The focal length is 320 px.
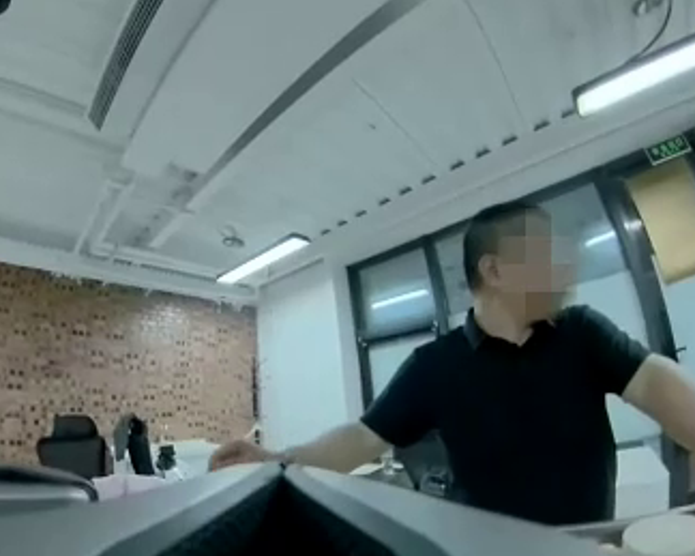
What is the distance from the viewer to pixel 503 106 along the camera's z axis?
2.172m

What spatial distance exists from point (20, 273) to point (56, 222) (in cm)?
73.2

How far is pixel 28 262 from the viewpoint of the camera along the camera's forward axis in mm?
2124

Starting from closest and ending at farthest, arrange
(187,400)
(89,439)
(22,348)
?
(89,439) < (22,348) < (187,400)

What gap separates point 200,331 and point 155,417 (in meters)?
1.156

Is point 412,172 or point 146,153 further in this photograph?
point 412,172

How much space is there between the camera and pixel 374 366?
325.8cm

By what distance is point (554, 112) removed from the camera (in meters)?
2.261

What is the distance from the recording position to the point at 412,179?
9.425 feet

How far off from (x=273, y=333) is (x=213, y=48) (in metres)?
3.277

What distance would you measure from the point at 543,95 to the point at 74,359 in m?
4.624

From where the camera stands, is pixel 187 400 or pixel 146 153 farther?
pixel 187 400

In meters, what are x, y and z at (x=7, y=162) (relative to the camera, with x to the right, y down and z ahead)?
(-2.325, -0.886, 1.466)

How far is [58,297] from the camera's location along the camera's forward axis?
245.5 cm

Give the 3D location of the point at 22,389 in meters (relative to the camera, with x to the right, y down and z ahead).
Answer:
(-2.943, 1.015, 1.965)

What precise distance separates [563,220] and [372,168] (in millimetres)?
1717

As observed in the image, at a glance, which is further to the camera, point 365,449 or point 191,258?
point 191,258

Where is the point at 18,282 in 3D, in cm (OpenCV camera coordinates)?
(-313.4, -0.8, 215.8)

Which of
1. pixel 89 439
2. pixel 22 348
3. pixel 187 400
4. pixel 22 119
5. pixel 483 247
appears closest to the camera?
pixel 483 247

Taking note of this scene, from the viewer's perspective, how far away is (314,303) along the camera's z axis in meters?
3.570

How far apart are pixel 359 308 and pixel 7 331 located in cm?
357.6

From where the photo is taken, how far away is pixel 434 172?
2829mm

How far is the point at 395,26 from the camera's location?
131.6 centimetres
